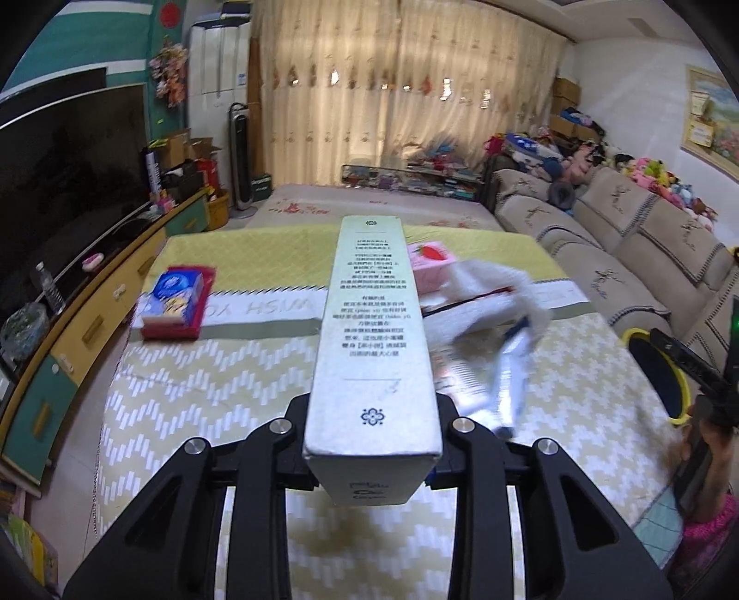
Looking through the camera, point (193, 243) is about 12.8 in away.
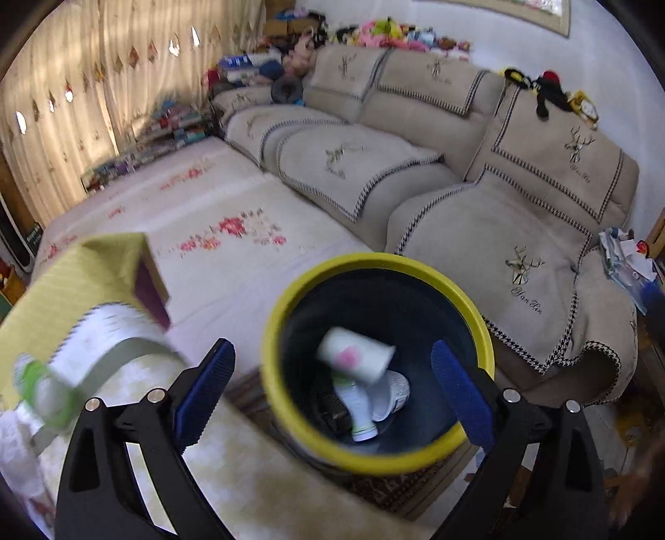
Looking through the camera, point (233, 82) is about 56.7 in away.
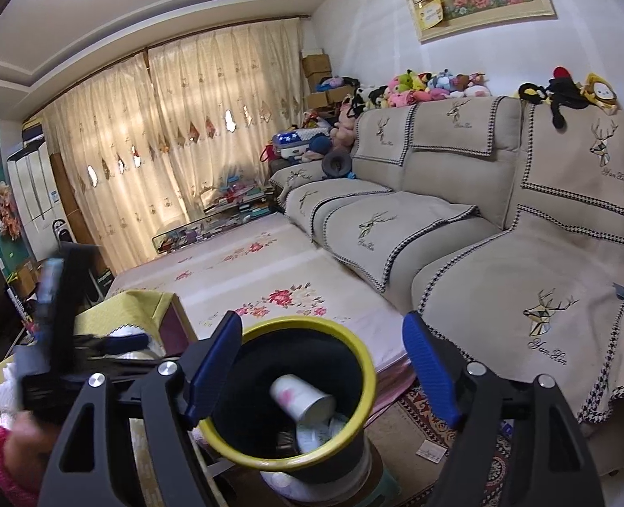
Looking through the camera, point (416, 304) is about 30.9 in away.
